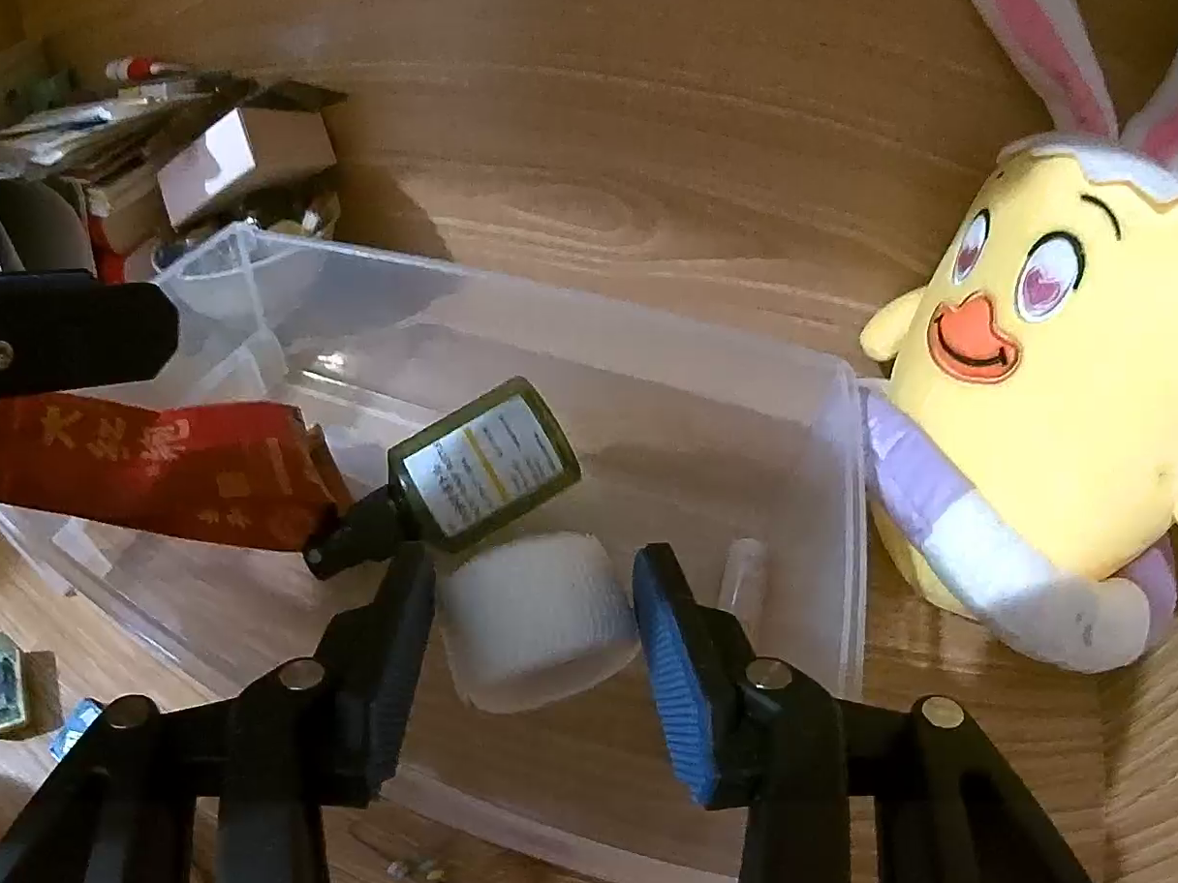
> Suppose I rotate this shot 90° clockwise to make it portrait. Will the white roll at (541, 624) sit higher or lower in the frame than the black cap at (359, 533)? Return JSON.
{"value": "lower"}
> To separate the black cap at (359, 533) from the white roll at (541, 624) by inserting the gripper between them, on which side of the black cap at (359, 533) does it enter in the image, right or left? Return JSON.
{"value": "right"}
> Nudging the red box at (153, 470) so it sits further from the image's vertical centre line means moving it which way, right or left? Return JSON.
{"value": "left"}
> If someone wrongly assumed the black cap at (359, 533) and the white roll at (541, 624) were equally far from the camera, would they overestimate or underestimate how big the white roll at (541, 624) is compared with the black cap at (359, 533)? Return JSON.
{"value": "overestimate"}
